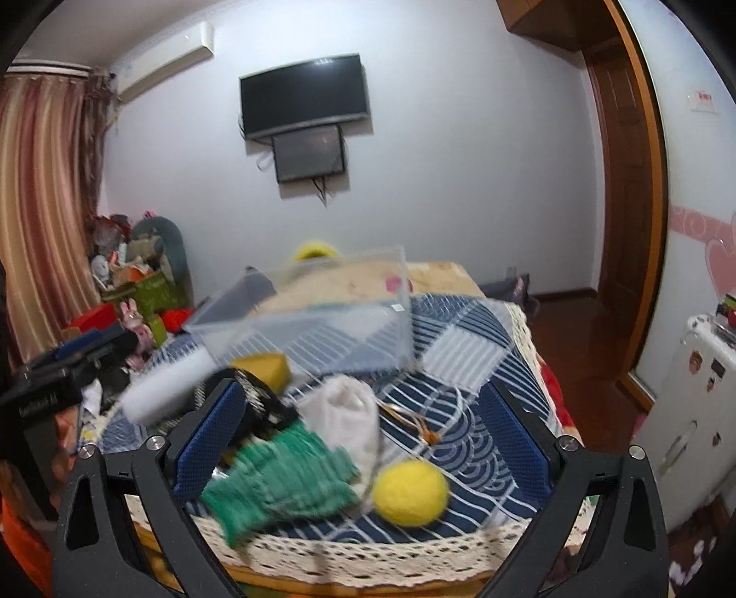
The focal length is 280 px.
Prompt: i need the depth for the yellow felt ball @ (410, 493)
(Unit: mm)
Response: 140 mm

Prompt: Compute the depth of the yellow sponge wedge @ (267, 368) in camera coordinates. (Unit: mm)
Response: 264 mm

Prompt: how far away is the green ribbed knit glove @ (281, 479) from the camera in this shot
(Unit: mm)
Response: 152 mm

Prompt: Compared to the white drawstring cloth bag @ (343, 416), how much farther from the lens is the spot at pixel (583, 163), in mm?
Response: 1142 mm

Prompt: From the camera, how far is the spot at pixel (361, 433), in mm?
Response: 194 mm

